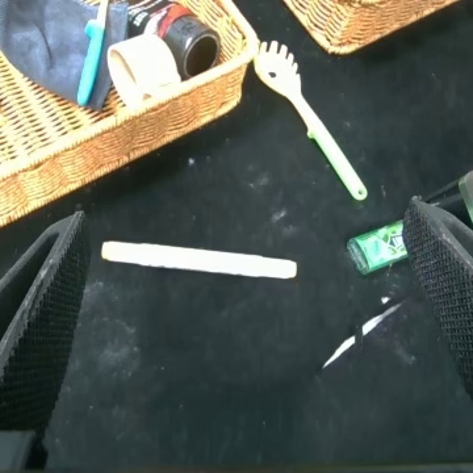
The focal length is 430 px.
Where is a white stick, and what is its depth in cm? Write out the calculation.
Pixel: (137, 254)
Edges: (101, 250), (296, 270)
Size in the image = sqrt((296 - 101)**2 + (270 - 250)**2) = 196 px
True size ~ 15.4 cm
Distance = focal length * true size / size in the image = 430 * 15.4 / 196 = 33.8 cm
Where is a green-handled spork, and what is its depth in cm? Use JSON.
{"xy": [275, 59], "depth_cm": 41.5}
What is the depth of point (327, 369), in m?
0.325
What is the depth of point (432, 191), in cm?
39.7
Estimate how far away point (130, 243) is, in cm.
34.1
